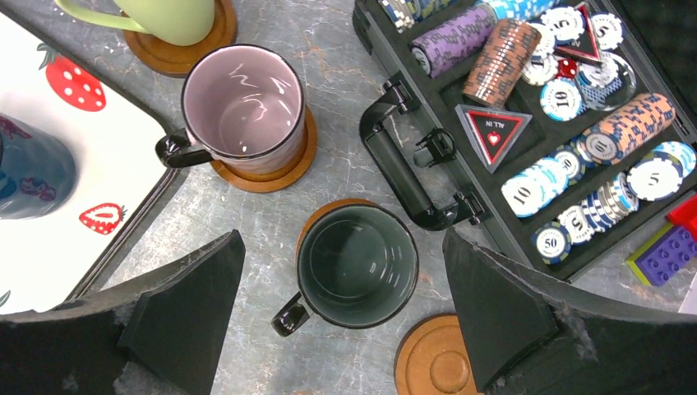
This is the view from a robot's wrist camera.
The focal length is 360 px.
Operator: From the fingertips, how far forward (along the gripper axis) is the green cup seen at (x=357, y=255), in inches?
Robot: Approx. 3.6 in
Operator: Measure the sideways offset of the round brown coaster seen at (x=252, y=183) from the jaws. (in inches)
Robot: Left: 3.5 in
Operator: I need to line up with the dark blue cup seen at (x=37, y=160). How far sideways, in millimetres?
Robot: Left: 253 mm
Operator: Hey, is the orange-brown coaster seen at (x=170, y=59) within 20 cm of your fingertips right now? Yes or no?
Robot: No
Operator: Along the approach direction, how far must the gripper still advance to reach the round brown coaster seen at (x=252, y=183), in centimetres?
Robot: Approx. 14.5 cm
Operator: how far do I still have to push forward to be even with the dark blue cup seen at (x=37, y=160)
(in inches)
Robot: Approx. 4.9 in
